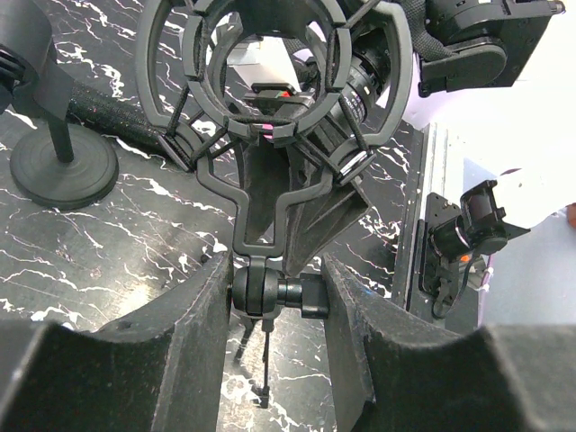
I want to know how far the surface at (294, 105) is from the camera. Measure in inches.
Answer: It's 8 in away.
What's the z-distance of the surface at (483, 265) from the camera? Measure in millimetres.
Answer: It's 617 mm away.
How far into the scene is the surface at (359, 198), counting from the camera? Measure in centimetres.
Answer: The surface at (359, 198) sits about 25 cm away.
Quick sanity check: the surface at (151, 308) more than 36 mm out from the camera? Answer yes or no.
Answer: Yes
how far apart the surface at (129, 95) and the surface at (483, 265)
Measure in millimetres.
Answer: It comes to 638 mm.
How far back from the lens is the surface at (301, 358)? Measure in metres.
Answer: Around 0.08 m.
